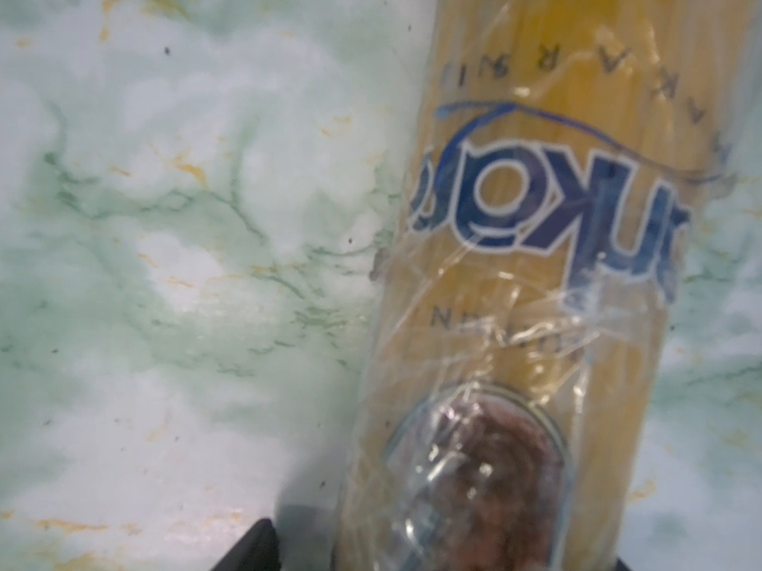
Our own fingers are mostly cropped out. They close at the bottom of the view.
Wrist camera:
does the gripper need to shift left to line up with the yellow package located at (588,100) No.
